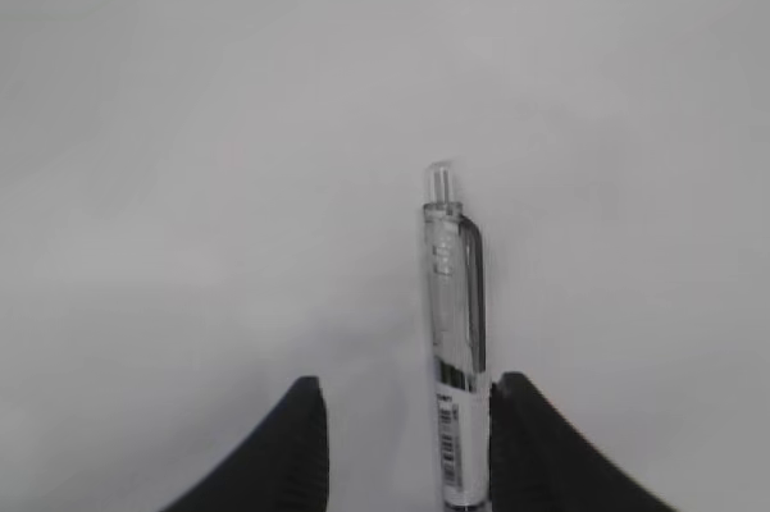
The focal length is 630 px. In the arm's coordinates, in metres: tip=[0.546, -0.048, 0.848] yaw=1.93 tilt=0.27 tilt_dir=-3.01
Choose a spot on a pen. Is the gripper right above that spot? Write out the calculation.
Pen: at (454, 259)
Where the gripper would land: (388, 311)
Gap right in the picture ≈ 0.019 m
Gap up in the picture ≈ 0.015 m
Picture right, in the arm's axes = (cos(yaw), sin(yaw)) = (cos(1.93), sin(1.93)) = (-0.352, 0.936)
Picture up, in the arm's axes = (-sin(yaw), cos(yaw)) = (-0.936, -0.352)
Move = gap right × picture right + gap up × picture up = 0.019 × (-0.352, 0.936) + 0.015 × (-0.936, -0.352) = (-0.021, 0.013) m
Target = tip + move = (0.546, -0.048) + (-0.021, 0.013) = (0.525, -0.035) m
Distance to move = √((-0.021)² + 0.013²) = 0.025 m
Lined up (within 0.02 m)? 0.025 ≥ 0.02, so no
